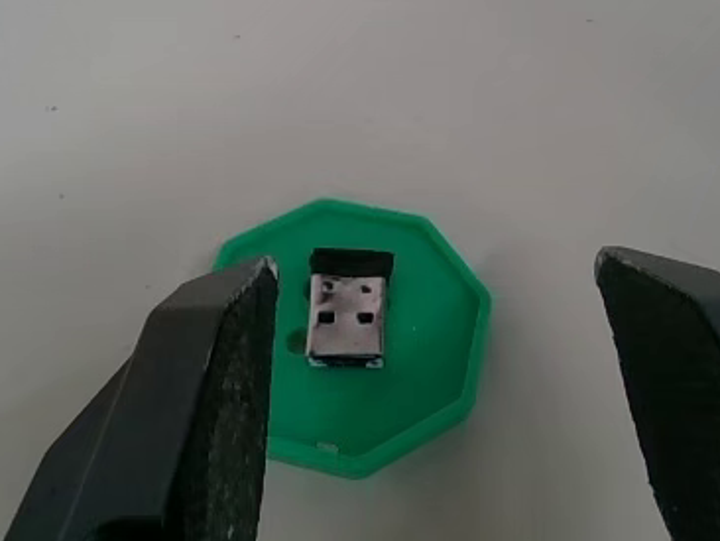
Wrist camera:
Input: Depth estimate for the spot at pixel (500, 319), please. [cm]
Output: 12.8
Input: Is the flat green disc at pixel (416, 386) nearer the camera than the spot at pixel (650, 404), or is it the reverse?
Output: spot at pixel (650, 404)
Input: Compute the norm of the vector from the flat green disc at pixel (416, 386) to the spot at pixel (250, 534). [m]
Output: 0.047
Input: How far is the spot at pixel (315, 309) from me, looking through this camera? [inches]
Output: 4.9
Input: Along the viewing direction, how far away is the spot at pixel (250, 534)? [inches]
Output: 3.1
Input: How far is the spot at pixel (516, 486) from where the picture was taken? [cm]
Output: 11.1
